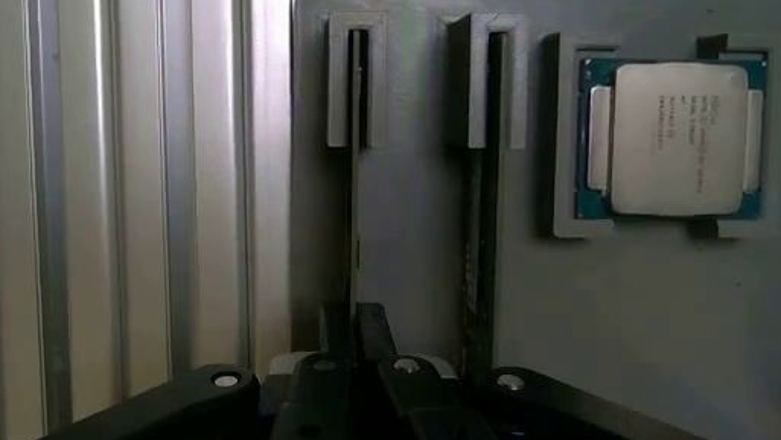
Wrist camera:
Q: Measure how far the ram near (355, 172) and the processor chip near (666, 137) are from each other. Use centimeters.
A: about 8.7 cm
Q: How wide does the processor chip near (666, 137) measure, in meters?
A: about 0.039 m
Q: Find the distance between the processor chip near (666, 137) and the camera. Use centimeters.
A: about 16.5 cm
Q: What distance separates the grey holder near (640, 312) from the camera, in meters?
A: about 0.182 m
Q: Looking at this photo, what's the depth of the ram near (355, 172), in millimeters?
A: about 163 mm
